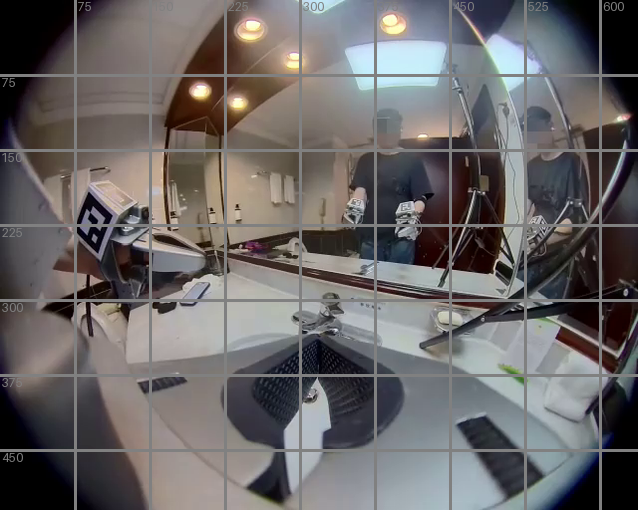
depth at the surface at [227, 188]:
1217 millimetres.
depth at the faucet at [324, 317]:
354 millimetres.
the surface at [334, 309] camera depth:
350 millimetres.
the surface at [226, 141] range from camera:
1082 millimetres.
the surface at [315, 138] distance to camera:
1674 millimetres.
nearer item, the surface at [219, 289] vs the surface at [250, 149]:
The surface at [219, 289].
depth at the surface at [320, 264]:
953 millimetres.
